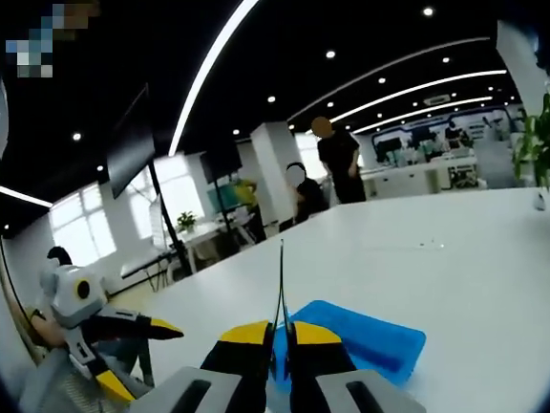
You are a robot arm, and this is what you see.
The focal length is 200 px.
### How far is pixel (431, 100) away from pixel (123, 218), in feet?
24.5 feet

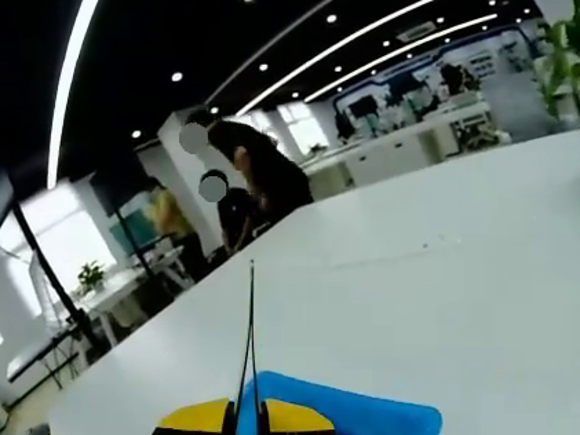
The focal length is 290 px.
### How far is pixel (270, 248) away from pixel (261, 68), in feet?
13.5 feet

